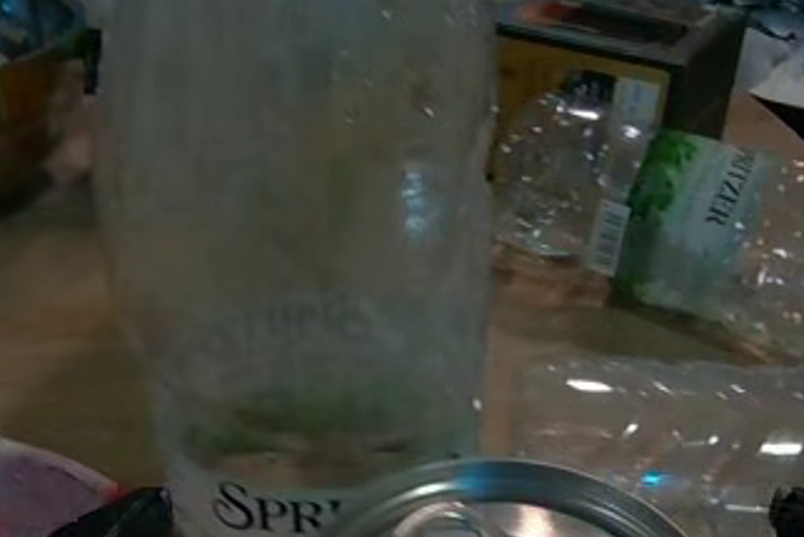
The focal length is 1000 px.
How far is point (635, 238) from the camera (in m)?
0.368
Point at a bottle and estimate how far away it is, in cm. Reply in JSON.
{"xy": [293, 138], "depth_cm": 13.5}
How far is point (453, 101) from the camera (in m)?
0.138
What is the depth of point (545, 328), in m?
0.373
